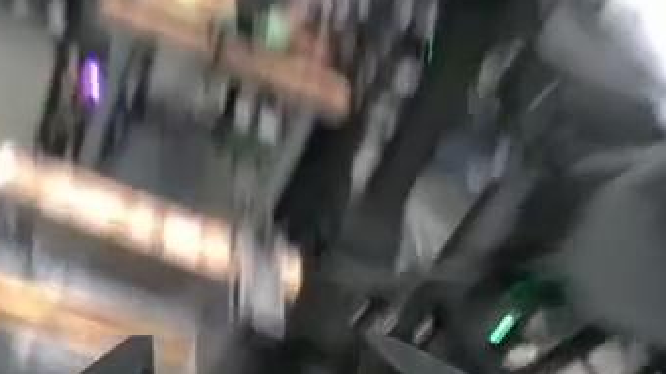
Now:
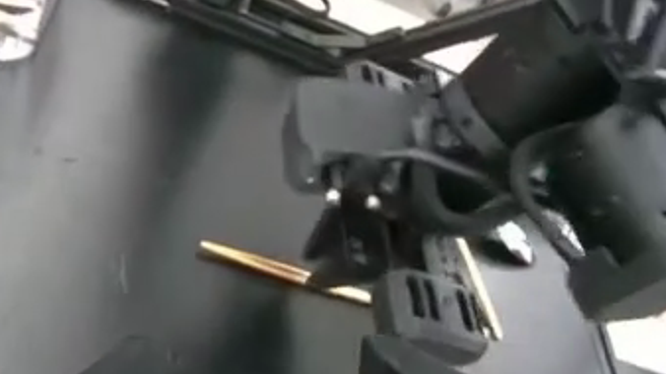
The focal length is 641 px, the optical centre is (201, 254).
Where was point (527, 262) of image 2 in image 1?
out of view
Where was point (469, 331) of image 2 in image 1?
out of view
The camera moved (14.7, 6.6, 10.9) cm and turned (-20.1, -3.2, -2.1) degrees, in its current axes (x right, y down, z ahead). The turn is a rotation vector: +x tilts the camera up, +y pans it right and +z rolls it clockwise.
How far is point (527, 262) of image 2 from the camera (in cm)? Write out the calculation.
In image 1: out of view, so can't triangulate
Depth ≈ 52.0 cm
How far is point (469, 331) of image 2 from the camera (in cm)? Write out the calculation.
In image 1: out of view, so can't triangulate
Depth ≈ 29.3 cm
